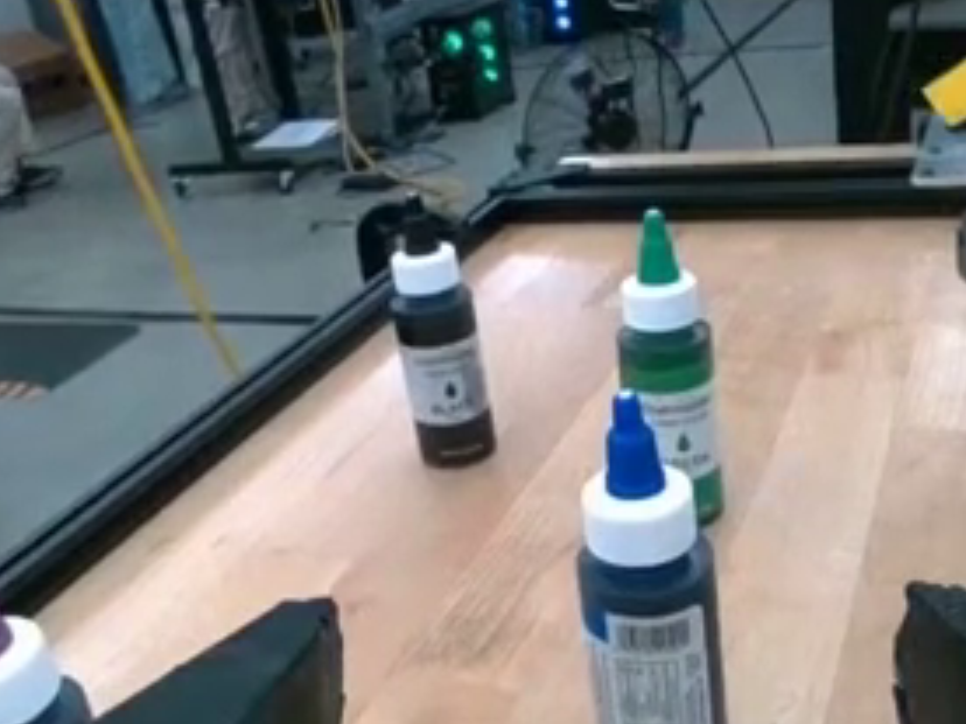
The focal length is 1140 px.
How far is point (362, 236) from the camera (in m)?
0.794
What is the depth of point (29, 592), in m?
0.452
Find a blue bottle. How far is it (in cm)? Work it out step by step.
Location: (649, 561)
Edges: (586, 612), (714, 598)
Size in pixels = √((714 − 586)² + (612 − 598)²) = 129 px
Physical size ≈ 3.2 cm
Depth = focal length × physical size / size in pixels = 1140 × 3.2 / 129 = 28.3 cm
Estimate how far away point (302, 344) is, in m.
0.627
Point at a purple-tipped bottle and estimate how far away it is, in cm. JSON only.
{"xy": [1, 701], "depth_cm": 25.0}
